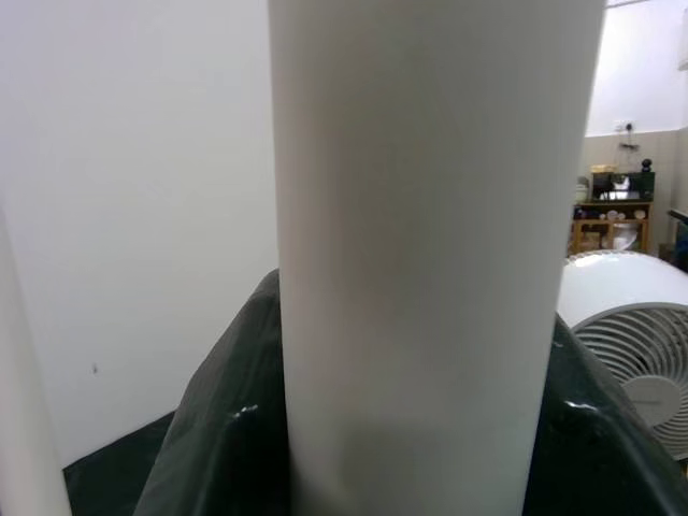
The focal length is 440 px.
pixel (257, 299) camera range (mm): 71
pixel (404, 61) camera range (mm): 51
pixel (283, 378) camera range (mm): 60
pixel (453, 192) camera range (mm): 55
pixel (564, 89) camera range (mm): 54
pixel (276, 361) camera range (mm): 60
